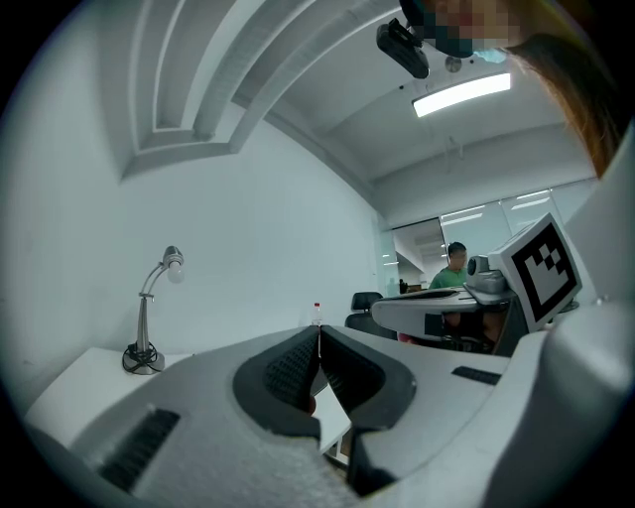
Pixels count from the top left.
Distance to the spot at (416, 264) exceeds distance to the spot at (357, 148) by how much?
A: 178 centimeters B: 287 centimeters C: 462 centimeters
A
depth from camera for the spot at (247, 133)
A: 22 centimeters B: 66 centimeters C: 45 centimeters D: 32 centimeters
B
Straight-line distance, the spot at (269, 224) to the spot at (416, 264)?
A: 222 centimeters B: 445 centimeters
B
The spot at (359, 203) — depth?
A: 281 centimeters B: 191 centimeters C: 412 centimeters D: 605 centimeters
B
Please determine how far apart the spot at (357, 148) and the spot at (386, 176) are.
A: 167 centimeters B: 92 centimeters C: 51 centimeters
B
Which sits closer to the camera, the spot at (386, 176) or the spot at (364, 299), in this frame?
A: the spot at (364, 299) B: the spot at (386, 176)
A
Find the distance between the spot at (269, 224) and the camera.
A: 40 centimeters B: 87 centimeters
B
